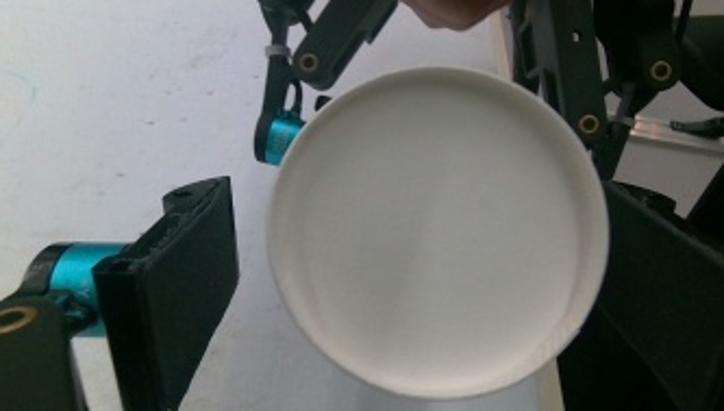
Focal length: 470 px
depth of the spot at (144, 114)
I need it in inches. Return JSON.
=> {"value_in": 11.6}
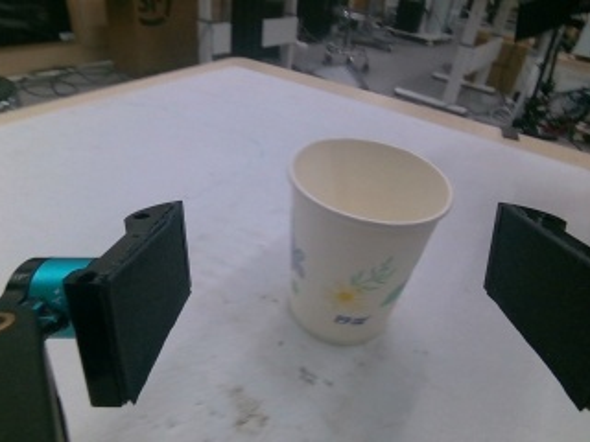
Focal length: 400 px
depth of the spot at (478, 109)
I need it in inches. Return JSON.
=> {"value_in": 99.6}
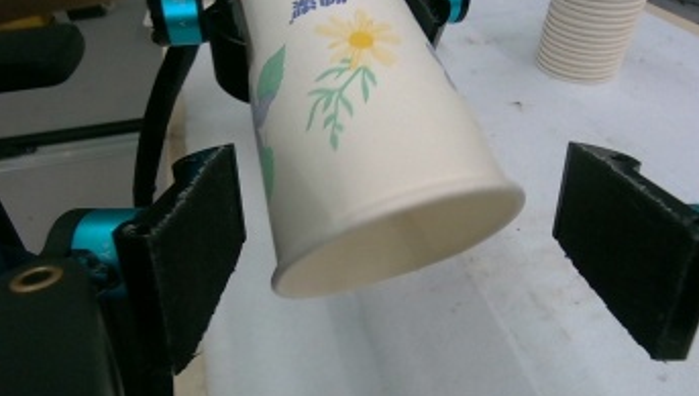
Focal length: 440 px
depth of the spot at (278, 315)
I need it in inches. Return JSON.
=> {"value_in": 8.8}
